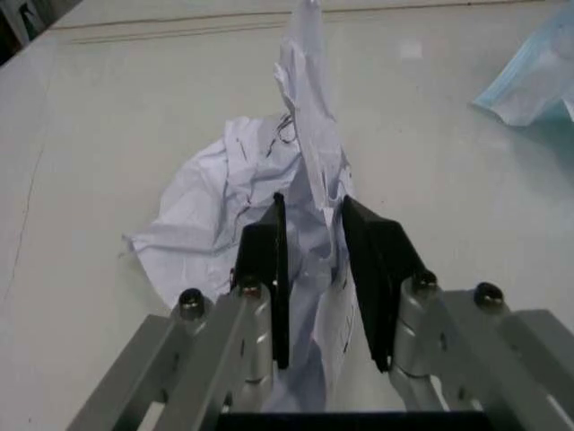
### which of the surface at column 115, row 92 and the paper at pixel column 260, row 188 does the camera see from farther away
The surface at column 115, row 92

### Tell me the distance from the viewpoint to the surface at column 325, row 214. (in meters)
0.141 meters

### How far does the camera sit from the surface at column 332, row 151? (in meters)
0.151 meters

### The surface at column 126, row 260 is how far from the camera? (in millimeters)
161 millimeters

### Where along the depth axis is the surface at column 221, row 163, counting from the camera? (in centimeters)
18.7 centimeters

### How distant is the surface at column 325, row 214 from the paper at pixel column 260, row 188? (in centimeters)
5.3 centimeters

